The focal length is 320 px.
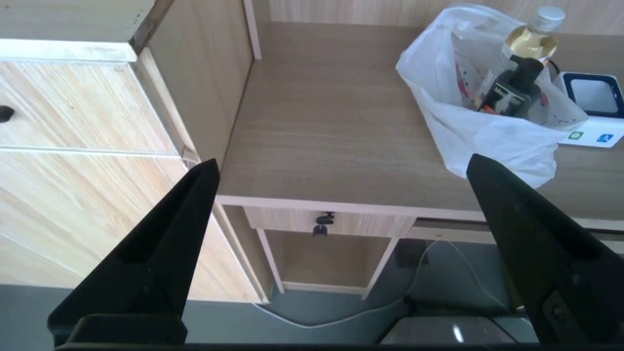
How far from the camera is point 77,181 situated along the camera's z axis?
44.0cm

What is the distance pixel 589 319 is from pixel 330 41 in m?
0.700

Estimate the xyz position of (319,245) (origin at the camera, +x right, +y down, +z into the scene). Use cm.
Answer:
(4.1, 20.0, 104.6)

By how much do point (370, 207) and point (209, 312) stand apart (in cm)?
79.2

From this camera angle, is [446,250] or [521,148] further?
[446,250]

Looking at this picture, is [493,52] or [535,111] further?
[493,52]

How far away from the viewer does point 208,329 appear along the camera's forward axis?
40.01 inches

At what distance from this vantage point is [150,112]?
32.1 cm

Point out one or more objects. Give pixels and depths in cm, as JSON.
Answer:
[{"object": "scanner", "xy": [592, 93], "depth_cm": 51.0}, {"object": "tabletop", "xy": [331, 116], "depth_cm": 56.4}, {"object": "shopping bag", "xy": [468, 136], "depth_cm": 45.5}]

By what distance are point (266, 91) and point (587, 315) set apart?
22.83 inches

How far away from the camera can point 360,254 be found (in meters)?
1.033

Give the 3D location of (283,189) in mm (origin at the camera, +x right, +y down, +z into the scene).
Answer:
(-34, 11, 481)

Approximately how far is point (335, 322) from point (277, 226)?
0.591m

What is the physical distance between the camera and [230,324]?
102.3 cm

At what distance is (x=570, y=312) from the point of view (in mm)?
77

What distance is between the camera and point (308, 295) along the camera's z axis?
1.067 metres

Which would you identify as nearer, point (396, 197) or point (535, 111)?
point (396, 197)

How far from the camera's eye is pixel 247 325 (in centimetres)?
102.0
